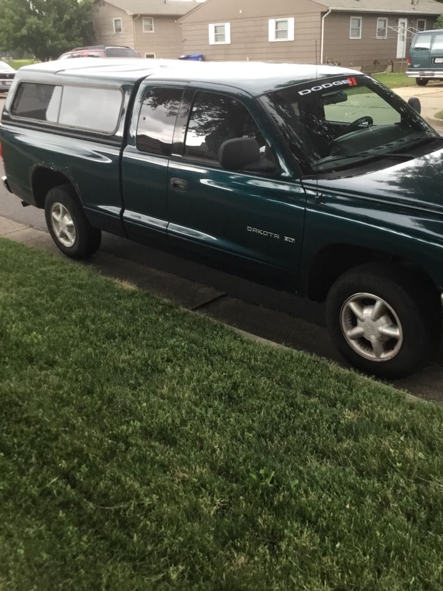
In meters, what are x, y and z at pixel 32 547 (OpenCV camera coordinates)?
(-0.76, 1.01, 2.44)

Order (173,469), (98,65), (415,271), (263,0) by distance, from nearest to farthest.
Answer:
1. (173,469)
2. (415,271)
3. (98,65)
4. (263,0)

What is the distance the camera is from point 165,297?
205 inches

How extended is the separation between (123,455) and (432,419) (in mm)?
1608

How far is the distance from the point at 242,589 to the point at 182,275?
370 centimetres

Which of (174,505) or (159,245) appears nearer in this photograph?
(174,505)

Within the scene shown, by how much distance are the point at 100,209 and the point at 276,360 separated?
95.6 inches

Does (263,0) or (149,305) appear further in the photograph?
(263,0)

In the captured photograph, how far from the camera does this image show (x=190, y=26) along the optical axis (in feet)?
117

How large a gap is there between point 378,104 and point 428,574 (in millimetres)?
3598

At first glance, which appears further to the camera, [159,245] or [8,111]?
[8,111]

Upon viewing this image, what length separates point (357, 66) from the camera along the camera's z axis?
1252 inches

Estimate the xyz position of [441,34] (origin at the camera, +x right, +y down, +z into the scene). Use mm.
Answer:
(8038, -9514, 21911)

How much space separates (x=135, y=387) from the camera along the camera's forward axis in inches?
141

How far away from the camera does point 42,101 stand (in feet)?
19.6

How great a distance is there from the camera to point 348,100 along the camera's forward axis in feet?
14.9

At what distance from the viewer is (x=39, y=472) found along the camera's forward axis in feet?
9.45

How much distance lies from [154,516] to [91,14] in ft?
161

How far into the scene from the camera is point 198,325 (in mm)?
4407

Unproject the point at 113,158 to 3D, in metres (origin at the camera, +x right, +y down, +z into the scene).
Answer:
(-0.90, -1.15, 5.08)

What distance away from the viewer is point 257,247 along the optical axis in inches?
164

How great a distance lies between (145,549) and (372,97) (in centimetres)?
380

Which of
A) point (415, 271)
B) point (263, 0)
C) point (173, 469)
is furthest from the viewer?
point (263, 0)
